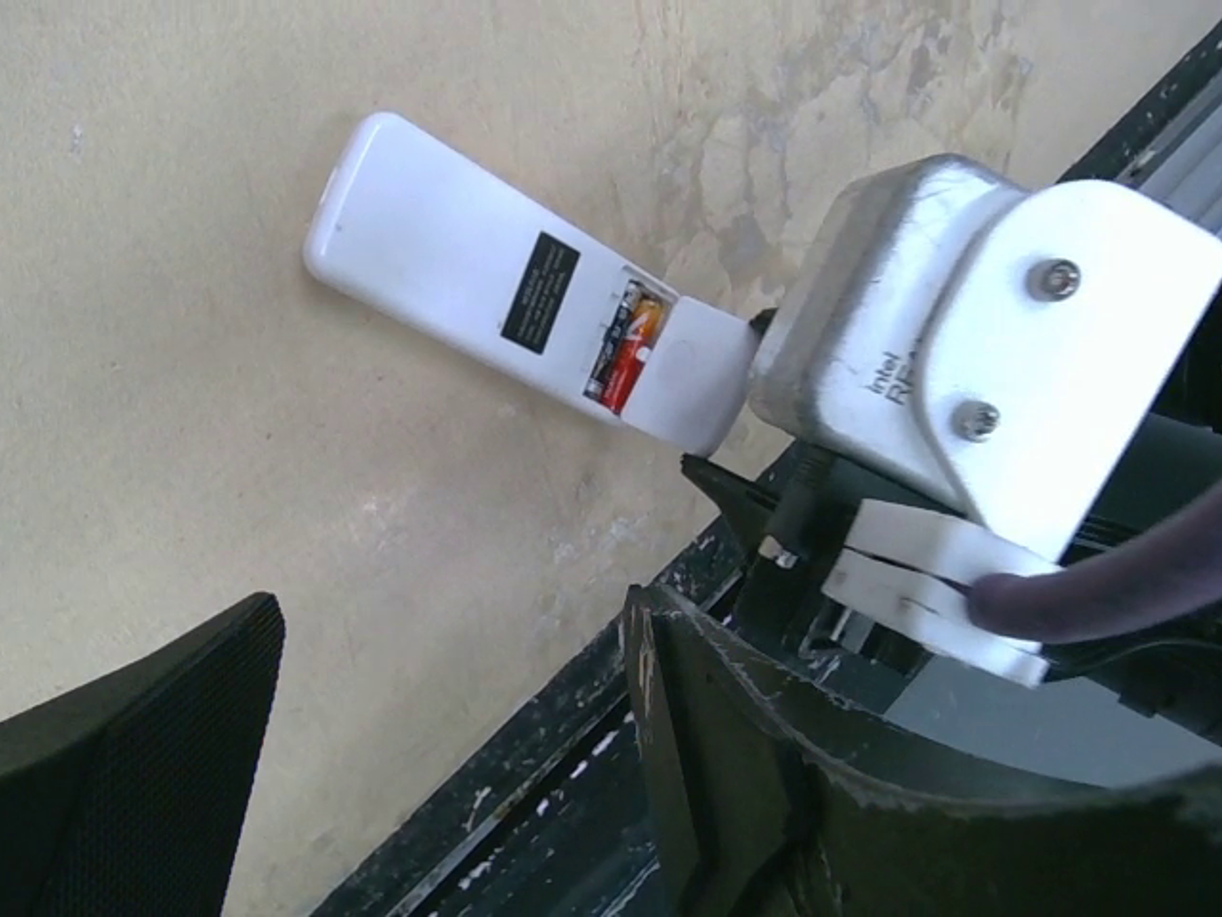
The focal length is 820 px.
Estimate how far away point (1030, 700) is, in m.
0.463
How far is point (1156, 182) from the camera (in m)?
0.452
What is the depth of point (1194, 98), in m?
0.461
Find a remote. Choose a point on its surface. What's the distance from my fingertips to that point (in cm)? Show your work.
Where the fingertips would meet: at (462, 601), depth ≈ 14.8 cm
Remote: at (485, 277), depth ≈ 26.0 cm
Forward = object depth − fingertip depth = 26.0 − 14.8 = 11.2 cm
Right of the fingertips ≈ 0.1 cm
Down from the fingertips ≈ -8.4 cm
Distance = √(forward² + right² + down²) = √(11.2² + 0.1² + (-8.4)²) = 14.0 cm
